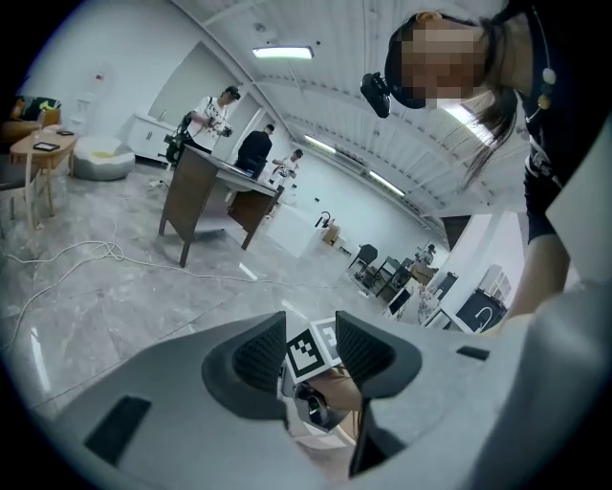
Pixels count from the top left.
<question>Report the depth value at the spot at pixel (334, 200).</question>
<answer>15.3 feet</answer>
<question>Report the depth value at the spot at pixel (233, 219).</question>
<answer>4.9 feet</answer>
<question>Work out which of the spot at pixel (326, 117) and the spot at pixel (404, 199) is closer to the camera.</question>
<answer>The spot at pixel (326, 117)</answer>
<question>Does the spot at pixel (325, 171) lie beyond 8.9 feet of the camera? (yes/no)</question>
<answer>Yes</answer>
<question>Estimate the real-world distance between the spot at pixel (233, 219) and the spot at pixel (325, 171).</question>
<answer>13.2 feet</answer>
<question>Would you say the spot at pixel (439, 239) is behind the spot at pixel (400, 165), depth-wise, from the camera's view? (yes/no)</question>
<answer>Yes</answer>
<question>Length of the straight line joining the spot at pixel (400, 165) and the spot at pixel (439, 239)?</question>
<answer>9.4 feet</answer>
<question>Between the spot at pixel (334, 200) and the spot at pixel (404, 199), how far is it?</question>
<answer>7.4 feet</answer>
